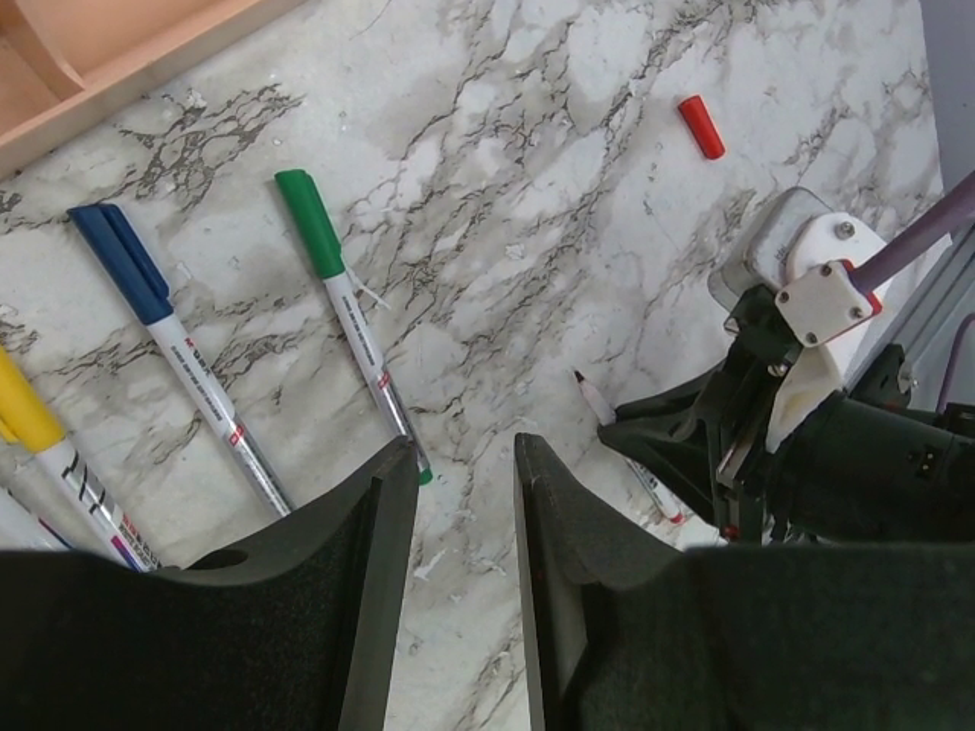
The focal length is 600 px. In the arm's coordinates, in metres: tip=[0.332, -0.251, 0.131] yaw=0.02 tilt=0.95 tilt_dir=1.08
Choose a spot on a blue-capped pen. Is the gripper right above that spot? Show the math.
Blue-capped pen: at (102, 224)
Going straight down, the gripper lands at: (313, 400)
Offset right in the picture: about -0.070 m
Offset up in the picture: about 0.062 m
Picture right, in the arm's axes = (cos(yaw), sin(yaw)) = (cos(0.02), sin(0.02)) = (1.000, 0.020)
Picture up, in the arm's axes = (-sin(yaw), cos(yaw)) = (-0.020, 1.000)
Move = offset right * picture right + offset up * picture up = -0.070 * (1.000, 0.020) + 0.062 * (-0.020, 1.000) = (-0.071, 0.061) m
Target = tip + move = (0.332, -0.251) + (-0.071, 0.061) = (0.261, -0.190) m
Distance to move = sqrt((-0.071)^2 + 0.061^2) = 0.094 m
Lined up (within 0.02 m)? 0.094 >= 0.02, so no
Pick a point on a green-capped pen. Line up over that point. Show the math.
Green-capped pen: at (299, 191)
Going straight down, the gripper lands at: (313, 400)
Offset right in the picture: about -0.007 m
Offset up in the picture: about 0.080 m
Picture right, in the arm's axes = (cos(yaw), sin(yaw)) = (cos(0.02), sin(0.02)) = (1.000, 0.020)
Picture up, in the arm's axes = (-sin(yaw), cos(yaw)) = (-0.020, 1.000)
Move = offset right * picture right + offset up * picture up = -0.007 * (1.000, 0.020) + 0.080 * (-0.020, 1.000) = (-0.009, 0.080) m
Target = tip + move = (0.332, -0.251) + (-0.009, 0.080) = (0.323, -0.171) m
Distance to move = sqrt((-0.009)^2 + 0.080^2) = 0.081 m
Lined up already (within 0.02 m)? 0.081 >= 0.02, so no
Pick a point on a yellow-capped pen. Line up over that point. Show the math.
Yellow-capped pen: at (28, 422)
Going straight down, the gripper lands at: (313, 400)
Offset right in the picture: about -0.092 m
Offset up in the picture: about 0.002 m
Picture right, in the arm's axes = (cos(yaw), sin(yaw)) = (cos(0.02), sin(0.02)) = (1.000, 0.020)
Picture up, in the arm's axes = (-sin(yaw), cos(yaw)) = (-0.020, 1.000)
Move = offset right * picture right + offset up * picture up = -0.092 * (1.000, 0.020) + 0.002 * (-0.020, 1.000) = (-0.092, 0.000) m
Target = tip + move = (0.332, -0.251) + (-0.092, 0.000) = (0.240, -0.251) m
Distance to move = sqrt((-0.092)^2 + 0.000^2) = 0.092 m
Lined up already (within 0.02 m)? 0.092 >= 0.02, so no
